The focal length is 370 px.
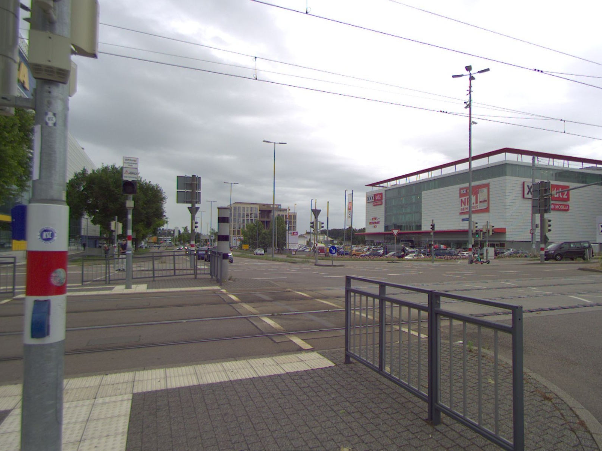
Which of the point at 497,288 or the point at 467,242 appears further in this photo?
the point at 467,242

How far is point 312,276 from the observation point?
1407cm

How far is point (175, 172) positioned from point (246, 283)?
55.9ft

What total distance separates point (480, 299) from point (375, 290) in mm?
2590

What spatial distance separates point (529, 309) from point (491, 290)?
2842 mm

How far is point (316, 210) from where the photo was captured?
2887cm

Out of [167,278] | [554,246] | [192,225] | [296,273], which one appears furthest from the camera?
[554,246]

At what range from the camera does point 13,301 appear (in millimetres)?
8033

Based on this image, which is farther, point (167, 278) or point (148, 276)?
point (148, 276)

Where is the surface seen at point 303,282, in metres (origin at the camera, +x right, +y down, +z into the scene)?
(0.06, 1.75, 11.87)

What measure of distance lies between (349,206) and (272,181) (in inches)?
934

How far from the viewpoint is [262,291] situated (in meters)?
9.61

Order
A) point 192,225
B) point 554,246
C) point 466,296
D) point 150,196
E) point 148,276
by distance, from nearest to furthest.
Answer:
point 466,296
point 148,276
point 192,225
point 554,246
point 150,196

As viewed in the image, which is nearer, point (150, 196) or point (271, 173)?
point (271, 173)

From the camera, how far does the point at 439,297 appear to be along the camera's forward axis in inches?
350

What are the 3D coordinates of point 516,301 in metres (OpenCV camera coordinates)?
(4.87, 1.64, 8.38)

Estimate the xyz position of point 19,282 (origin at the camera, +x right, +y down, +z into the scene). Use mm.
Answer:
(-9460, 1845, 12341)

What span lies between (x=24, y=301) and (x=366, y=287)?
27.1 feet

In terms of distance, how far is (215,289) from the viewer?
10.1m

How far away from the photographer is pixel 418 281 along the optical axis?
476 inches

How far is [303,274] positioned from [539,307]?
29.3 ft

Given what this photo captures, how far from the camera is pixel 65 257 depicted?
2046mm

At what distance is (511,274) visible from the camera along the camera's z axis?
14517mm
